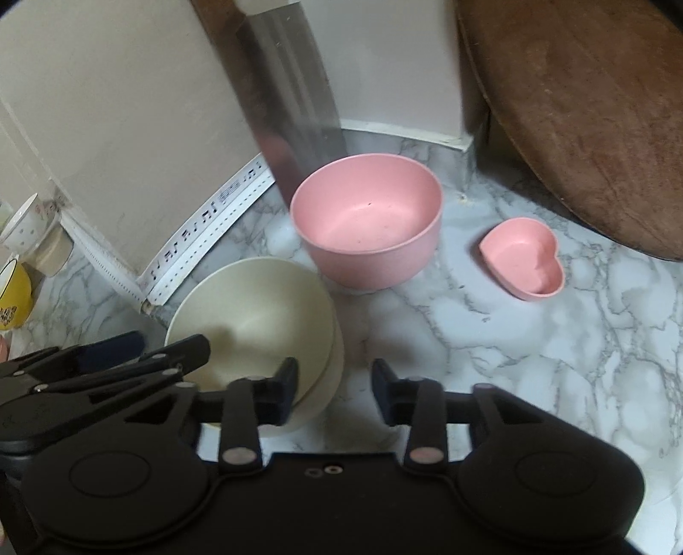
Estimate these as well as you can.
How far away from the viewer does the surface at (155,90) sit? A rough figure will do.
15 centimeters

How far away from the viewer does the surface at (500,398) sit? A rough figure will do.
8 centimeters

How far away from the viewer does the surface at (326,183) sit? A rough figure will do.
26 centimeters

